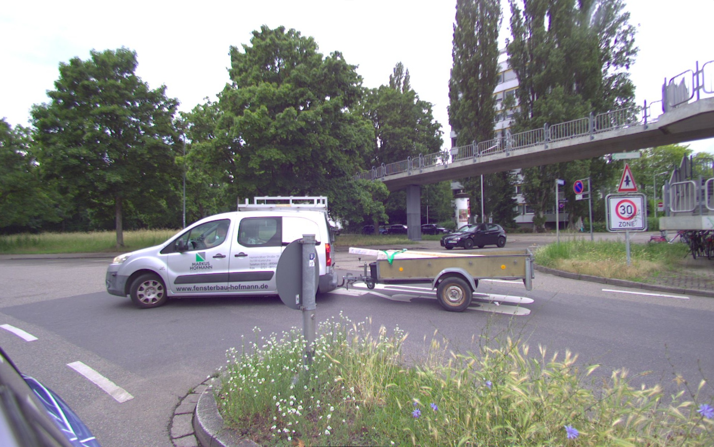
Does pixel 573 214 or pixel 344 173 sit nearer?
pixel 344 173

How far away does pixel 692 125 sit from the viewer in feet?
34.5

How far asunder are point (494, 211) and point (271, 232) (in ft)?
168

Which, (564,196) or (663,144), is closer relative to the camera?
(663,144)

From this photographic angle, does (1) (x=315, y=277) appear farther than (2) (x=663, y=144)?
No

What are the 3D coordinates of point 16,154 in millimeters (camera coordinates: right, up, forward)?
(-24493, 4818, 27107)

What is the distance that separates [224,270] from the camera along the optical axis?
21.8 ft

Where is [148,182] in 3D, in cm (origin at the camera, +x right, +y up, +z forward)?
(-1242, 235, 2272)

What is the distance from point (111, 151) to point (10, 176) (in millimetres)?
10007

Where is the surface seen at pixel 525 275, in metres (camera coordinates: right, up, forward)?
(2.70, -0.79, 5.75)

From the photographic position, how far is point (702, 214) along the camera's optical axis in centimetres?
1090

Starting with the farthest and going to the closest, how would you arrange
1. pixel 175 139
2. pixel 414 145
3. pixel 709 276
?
pixel 414 145 → pixel 175 139 → pixel 709 276

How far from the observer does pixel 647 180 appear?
229 feet

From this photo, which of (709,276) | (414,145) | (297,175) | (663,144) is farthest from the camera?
(414,145)

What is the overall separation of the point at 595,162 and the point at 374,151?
24.9m

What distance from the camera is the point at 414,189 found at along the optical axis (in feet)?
98.5

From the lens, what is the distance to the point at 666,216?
10353mm

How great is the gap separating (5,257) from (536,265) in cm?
3057

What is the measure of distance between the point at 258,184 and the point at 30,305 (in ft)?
49.4

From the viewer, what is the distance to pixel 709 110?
9.16 metres

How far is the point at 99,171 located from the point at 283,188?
33.5 ft

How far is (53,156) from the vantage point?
19.4m

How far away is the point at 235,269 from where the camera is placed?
6640 millimetres
